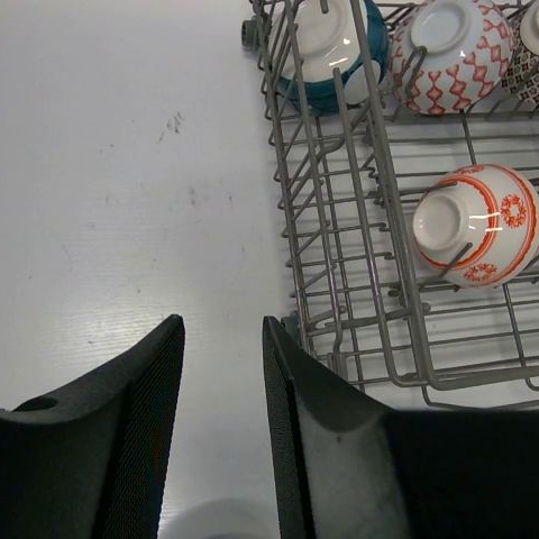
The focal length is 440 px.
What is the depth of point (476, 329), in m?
0.452
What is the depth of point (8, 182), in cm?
43.9
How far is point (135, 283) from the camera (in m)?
0.430
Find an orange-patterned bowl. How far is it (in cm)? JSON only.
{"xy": [489, 208], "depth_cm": 35.4}
